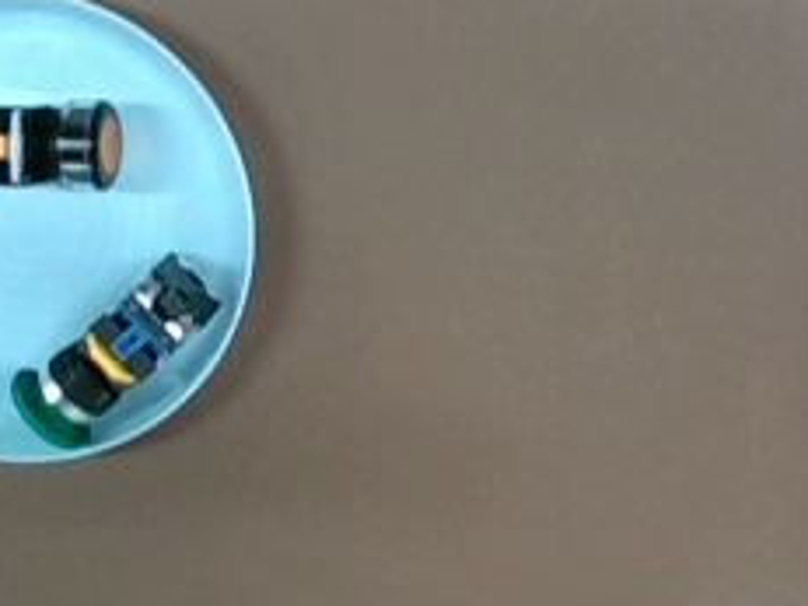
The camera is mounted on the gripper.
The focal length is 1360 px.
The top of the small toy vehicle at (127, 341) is 4cm above the work surface.
